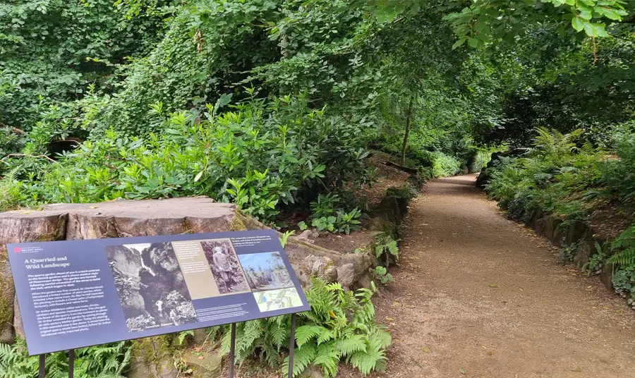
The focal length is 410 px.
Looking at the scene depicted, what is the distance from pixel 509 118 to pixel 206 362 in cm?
1729

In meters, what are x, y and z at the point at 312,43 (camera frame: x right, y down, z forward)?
(-0.09, -2.40, 6.77)

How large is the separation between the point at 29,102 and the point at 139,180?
8.87 m

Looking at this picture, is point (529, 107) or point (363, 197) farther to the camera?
point (529, 107)

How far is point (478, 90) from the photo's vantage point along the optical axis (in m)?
14.3

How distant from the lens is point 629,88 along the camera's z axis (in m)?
6.65

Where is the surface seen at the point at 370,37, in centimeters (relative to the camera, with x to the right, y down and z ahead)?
(87, -249, 671)

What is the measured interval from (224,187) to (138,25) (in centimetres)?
953

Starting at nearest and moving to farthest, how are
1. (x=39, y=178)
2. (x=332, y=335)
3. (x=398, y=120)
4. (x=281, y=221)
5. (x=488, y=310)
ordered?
(x=332, y=335) < (x=488, y=310) < (x=281, y=221) < (x=39, y=178) < (x=398, y=120)

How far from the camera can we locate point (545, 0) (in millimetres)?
2611

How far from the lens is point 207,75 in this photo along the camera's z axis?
8164 mm

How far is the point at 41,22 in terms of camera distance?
11852 mm

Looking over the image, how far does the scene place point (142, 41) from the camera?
12.3 m

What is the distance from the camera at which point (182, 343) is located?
379 cm

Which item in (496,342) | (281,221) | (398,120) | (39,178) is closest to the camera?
(496,342)

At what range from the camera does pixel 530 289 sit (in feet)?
19.0

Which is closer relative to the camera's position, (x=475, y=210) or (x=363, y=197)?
(x=363, y=197)

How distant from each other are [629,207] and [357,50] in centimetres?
519

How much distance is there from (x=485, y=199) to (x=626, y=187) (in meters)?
7.65

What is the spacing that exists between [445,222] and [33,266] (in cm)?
936

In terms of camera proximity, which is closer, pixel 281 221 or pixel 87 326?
pixel 87 326

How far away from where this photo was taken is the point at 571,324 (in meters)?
4.67

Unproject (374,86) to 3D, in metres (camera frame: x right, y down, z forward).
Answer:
(0.90, -1.62, 6.47)
